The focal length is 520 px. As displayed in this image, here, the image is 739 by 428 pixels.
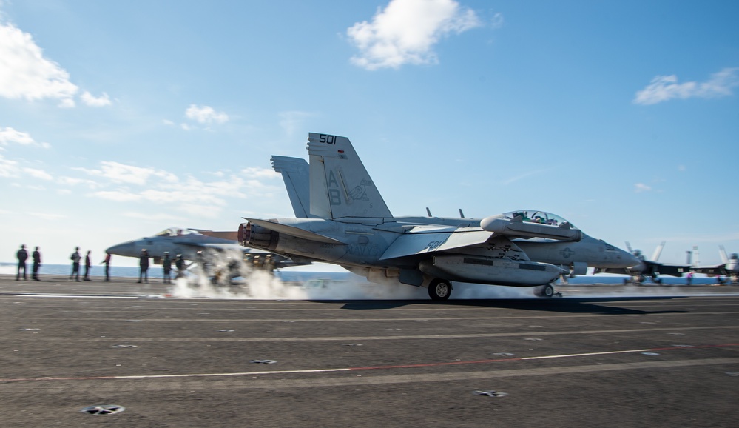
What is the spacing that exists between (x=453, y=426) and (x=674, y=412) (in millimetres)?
1939

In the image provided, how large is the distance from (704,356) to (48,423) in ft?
25.5

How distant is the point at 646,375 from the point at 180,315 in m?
8.58

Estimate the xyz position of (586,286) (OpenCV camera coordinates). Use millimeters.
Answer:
(16092, 5391, 38750)

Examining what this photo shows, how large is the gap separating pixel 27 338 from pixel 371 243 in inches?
470

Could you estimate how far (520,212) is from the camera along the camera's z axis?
17.9 metres

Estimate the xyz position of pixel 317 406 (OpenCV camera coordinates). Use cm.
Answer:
(-41, 153, 415)

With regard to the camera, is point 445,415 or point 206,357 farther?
point 206,357

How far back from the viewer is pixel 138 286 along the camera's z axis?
25594 mm

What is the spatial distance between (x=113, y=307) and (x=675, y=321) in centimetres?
1289

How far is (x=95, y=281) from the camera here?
100.0 feet

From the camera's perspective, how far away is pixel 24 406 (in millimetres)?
3893

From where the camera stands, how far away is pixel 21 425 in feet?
11.3

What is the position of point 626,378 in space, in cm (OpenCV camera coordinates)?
(278, 177, 565)

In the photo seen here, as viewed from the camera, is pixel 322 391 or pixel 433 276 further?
pixel 433 276

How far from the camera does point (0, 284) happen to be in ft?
70.1

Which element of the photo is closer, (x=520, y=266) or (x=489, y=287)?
(x=520, y=266)

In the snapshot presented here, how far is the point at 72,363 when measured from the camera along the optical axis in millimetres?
5562

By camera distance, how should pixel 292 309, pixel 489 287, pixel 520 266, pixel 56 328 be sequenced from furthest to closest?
1. pixel 489 287
2. pixel 520 266
3. pixel 292 309
4. pixel 56 328

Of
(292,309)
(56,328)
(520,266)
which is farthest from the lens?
(520,266)

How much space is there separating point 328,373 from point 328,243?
39.2ft

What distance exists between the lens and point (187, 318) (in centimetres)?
1034

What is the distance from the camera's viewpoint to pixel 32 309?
440 inches
